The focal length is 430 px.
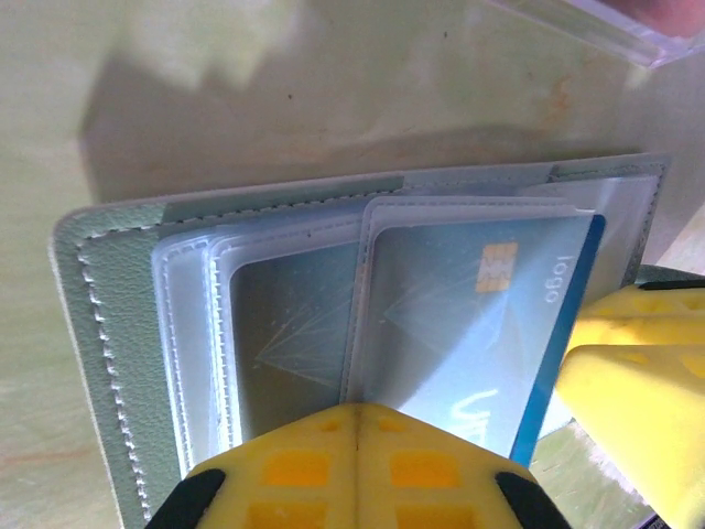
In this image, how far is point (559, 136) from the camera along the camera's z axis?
0.352 feet

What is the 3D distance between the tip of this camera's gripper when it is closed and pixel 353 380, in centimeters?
0.8

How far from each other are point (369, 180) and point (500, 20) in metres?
0.041

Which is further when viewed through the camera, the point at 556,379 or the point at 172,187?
the point at 556,379

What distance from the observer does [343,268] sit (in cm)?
7.8

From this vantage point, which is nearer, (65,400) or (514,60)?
(65,400)

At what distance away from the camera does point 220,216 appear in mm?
67

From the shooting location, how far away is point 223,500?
58 millimetres

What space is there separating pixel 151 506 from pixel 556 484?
0.198 metres

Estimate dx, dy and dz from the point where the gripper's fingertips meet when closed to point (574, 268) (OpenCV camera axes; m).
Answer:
(0.052, -0.029, 0.008)

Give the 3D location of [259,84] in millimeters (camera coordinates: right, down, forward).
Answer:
(-14, -27, 66)

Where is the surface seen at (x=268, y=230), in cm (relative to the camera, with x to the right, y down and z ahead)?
(-1.3, -0.5, 6.7)

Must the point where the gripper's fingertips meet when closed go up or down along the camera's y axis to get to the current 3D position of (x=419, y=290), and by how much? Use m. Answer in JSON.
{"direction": "up", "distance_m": 0.024}

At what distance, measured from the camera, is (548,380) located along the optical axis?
0.378 feet

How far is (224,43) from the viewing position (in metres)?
0.061

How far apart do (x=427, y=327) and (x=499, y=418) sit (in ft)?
0.148

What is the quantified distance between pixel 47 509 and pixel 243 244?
0.193ft

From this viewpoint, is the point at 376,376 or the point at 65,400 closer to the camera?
the point at 65,400

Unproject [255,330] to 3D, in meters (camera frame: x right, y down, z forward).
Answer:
(-0.016, 0.011, 0.073)

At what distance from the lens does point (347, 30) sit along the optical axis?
0.069m

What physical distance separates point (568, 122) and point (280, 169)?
0.077 metres

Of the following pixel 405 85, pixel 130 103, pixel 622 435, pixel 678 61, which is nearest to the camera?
pixel 130 103

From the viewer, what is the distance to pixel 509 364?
110 millimetres

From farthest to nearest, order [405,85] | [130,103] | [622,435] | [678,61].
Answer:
1. [678,61]
2. [622,435]
3. [405,85]
4. [130,103]

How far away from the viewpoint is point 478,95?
89 millimetres

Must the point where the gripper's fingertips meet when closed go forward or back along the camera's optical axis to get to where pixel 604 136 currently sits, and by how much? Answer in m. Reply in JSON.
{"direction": "forward", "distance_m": 0.022}
